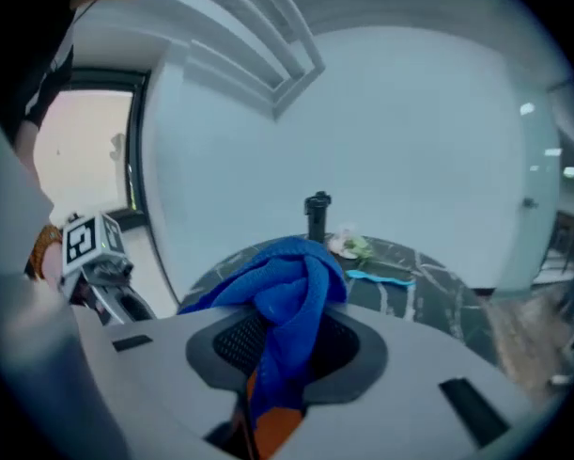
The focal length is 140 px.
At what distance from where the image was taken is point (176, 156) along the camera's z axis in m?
0.502

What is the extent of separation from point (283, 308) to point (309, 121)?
136.4 centimetres

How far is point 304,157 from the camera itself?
1.132 m

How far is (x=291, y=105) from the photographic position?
3.420 ft

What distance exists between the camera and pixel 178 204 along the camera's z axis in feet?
1.830

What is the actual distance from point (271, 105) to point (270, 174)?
2.347 ft

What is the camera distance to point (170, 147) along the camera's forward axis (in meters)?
0.464

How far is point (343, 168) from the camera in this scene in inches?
39.91

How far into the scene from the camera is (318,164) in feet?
3.607

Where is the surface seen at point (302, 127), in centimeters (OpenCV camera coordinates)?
(12.7, -88.7, 106.7)

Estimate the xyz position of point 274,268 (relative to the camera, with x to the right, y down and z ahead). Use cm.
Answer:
(-0.8, 2.5, 8.8)

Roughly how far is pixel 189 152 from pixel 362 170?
1123mm

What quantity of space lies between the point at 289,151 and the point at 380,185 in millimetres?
813

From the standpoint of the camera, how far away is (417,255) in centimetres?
41.9

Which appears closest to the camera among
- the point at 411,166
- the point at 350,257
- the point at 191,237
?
the point at 350,257

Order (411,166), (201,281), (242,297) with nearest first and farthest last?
(242,297) → (201,281) → (411,166)

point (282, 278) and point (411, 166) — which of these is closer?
point (282, 278)

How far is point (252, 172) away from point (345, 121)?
828mm

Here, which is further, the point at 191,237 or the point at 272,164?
the point at 272,164

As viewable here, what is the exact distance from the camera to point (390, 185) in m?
0.883

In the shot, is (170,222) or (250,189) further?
(250,189)

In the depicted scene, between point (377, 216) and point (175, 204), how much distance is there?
50.77 inches

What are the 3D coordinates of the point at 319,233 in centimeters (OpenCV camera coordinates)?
(12.9, 1.5, 54.7)
